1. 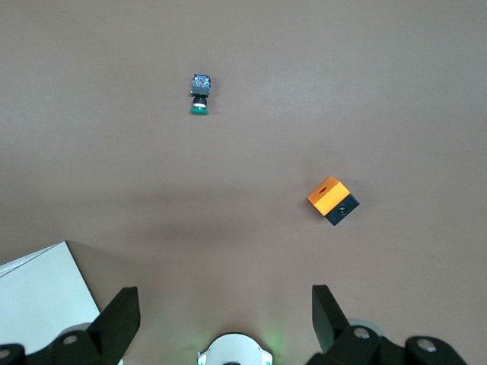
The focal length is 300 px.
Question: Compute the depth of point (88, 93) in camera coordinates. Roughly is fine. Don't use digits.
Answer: Sixty-five centimetres

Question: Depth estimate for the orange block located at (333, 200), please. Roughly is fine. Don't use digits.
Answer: Sixty centimetres

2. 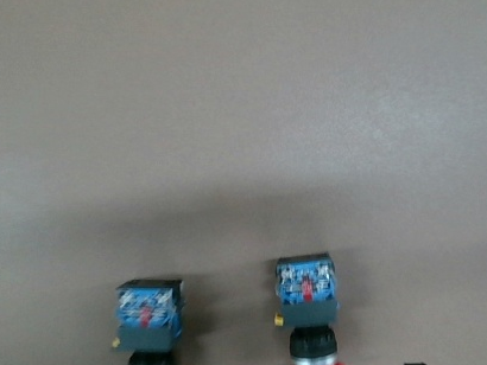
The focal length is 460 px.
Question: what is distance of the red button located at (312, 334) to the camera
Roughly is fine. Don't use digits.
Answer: Twenty-eight centimetres

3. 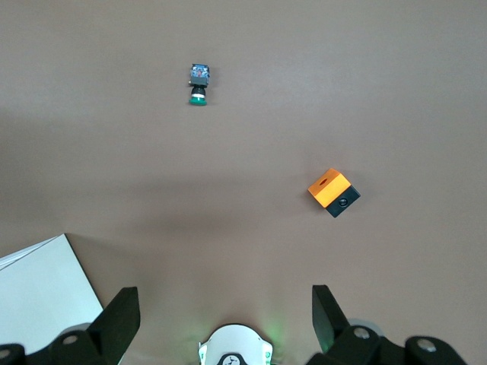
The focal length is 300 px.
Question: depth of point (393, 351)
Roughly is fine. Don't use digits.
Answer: Ten centimetres

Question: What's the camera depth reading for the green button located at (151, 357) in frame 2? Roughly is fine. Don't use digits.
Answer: Twenty-nine centimetres

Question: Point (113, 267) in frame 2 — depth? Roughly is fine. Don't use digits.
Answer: Thirty-two centimetres

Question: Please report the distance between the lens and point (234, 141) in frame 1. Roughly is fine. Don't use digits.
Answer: Sixty-six centimetres

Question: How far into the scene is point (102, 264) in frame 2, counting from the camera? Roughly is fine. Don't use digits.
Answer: Thirty-two centimetres

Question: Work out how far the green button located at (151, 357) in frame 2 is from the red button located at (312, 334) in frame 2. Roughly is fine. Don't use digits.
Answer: Ten centimetres

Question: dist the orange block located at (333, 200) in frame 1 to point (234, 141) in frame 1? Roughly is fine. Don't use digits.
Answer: Twenty-five centimetres

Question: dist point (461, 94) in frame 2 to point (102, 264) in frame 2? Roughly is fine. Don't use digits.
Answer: Twenty-six centimetres

